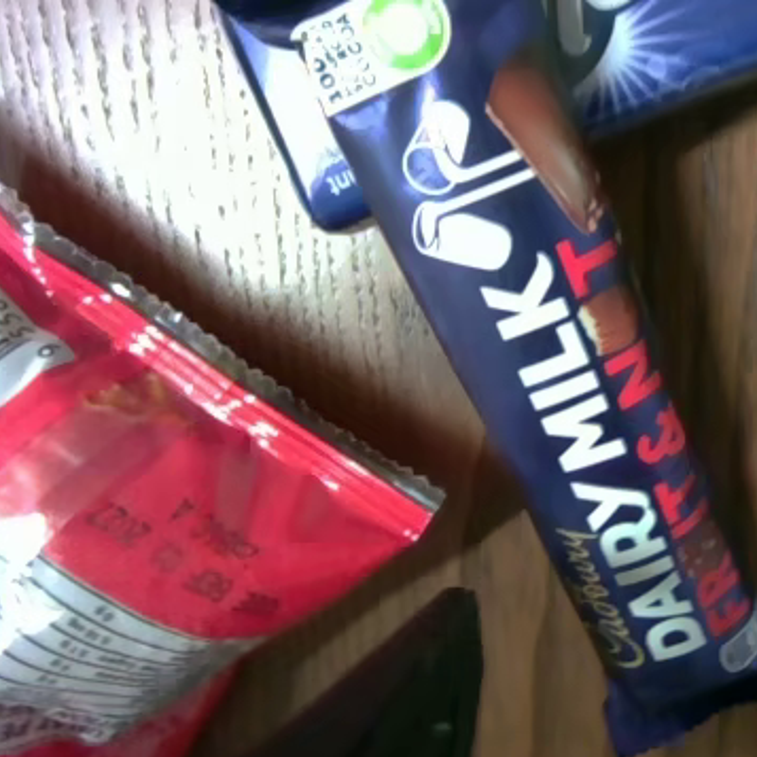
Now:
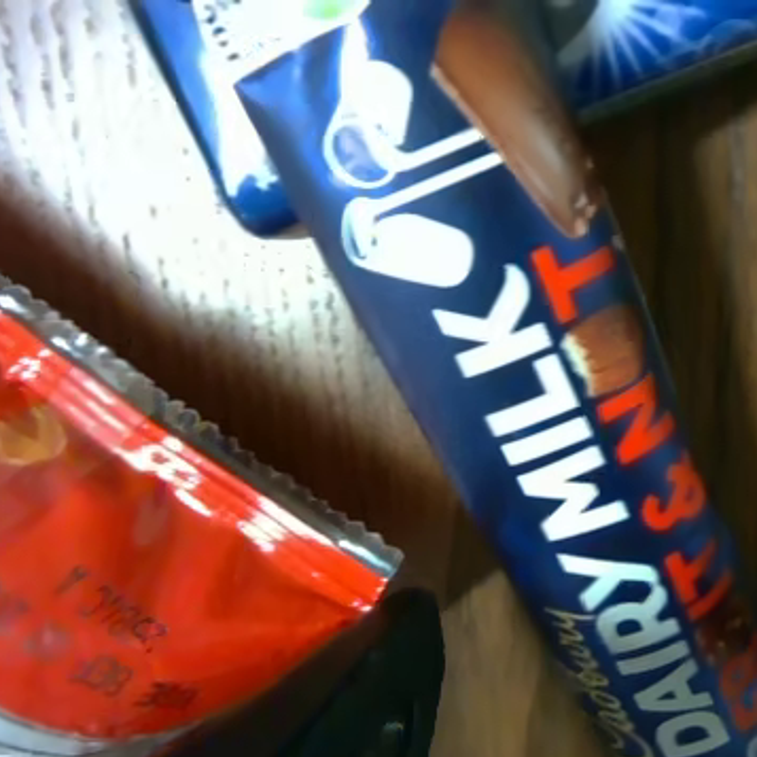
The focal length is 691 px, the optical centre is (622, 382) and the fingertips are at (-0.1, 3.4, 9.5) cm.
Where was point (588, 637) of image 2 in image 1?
[592, 553]
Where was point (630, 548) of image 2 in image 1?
[628, 477]
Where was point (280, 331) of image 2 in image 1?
[328, 312]
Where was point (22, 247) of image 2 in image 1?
[110, 241]
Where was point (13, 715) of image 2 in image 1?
[140, 615]
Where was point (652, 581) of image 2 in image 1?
[644, 506]
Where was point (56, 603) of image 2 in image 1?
[171, 527]
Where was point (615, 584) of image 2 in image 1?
[616, 507]
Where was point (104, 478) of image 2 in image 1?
[203, 430]
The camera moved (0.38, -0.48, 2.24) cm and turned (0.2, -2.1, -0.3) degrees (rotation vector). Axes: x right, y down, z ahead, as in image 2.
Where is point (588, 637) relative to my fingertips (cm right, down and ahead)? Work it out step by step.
Match in image 1: (592, 553)
Lens distortion: small
With the camera's turn undone = (592, 553) rotated by (-0.2, 2.1, 0.3) degrees = (616, 555)
Shift in y = 555 - 637 = -82 px
Pixels from centre = 555 - 382 = 173 px
Depth = (focal length * move down - pixels from centre * move ahead) / shift = (691 * (-0.48) - 173 * 2.24) / (-82) = (-331.68 - 387.52) / (-82) = -719.2 / (-82) = 8.8 cm
Right of the camera = (x - centre x) * depth / focal length = (588 - 622) * 8.8 / 691 = -0.4 cm
Down from the camera = (y - centre y) * depth / focal length = (637 - 382) * 8.8 / 691 = 3.2 cm
From the fingertips = (right, down, depth) - fingertips = (-0.4, 3.2, 8.8) - (-0.1, 3.4, 9.5) = (-0.3, -0.2, -0.7) cm
Between the fingers? yes
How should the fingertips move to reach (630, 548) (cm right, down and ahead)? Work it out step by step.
Match in image 1: (628, 477)
Lens distortion: small
With the camera's turn undone = (628, 477) rotated by (-0.2, 2.1, 0.3) degrees = (653, 480)
Shift in y = 480 - 548 = -68 px
Pixels from centre = 480 - 382 = 98 px
Depth = (focal length * move down - pixels from centre * move ahead) / shift = (691 * (-0.48) - 98 * 2.24) / (-68) = (-331.68 - 219.52) / (-68) = -551.2 / (-68) = 8.1 cm
Right of the camera = (x - centre x) * depth / focal length = (630 - 622) * 8.1 / 691 = 0.1 cm
Down from the camera = (y - centre y) * depth / focal length = (548 - 382) * 8.1 / 691 = 1.9 cm
From the fingertips = (right, down, depth) - fingertips = (0.1, 1.9, 8.1) - (-0.1, 3.4, 9.5) = (0.2, -1.5, -1.4) cm
Between the fingers? no
